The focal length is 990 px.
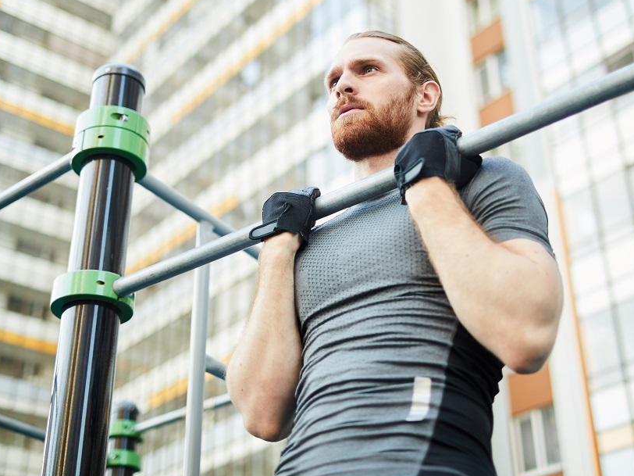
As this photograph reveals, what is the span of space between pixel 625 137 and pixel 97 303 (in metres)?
19.5

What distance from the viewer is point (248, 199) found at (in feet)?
96.3

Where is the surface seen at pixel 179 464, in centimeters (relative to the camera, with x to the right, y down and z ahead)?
(-418, 690, 3021)

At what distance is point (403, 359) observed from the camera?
5.59 ft

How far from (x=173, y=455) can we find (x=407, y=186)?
2932 cm

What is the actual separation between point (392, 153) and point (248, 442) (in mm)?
24046

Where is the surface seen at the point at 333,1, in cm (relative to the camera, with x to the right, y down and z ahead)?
(45, -671, 2800)

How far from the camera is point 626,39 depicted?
21.3m

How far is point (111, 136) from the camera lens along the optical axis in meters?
2.55

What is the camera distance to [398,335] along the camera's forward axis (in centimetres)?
175

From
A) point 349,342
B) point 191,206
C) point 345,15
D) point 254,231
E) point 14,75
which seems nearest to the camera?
point 349,342

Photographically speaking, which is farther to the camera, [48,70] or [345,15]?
[48,70]

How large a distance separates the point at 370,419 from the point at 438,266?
0.29m

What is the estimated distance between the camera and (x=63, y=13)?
125 feet

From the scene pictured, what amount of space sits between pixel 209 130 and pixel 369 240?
3102 centimetres

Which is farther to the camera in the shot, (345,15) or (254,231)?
(345,15)

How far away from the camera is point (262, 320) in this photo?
2.04 meters

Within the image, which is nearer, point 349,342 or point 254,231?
point 349,342

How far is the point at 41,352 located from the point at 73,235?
3169 cm

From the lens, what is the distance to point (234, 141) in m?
30.9

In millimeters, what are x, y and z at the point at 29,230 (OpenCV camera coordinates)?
(-10013, -272, 34245)

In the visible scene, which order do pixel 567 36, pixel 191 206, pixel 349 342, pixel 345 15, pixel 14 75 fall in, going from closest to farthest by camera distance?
pixel 349 342 → pixel 191 206 → pixel 567 36 → pixel 345 15 → pixel 14 75

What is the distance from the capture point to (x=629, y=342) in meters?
18.7
